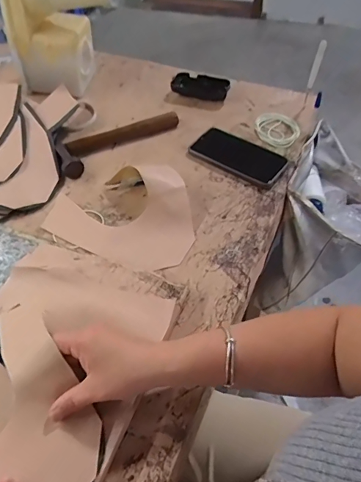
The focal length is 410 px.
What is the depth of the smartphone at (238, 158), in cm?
68.9
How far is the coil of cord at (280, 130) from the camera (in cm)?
72.8
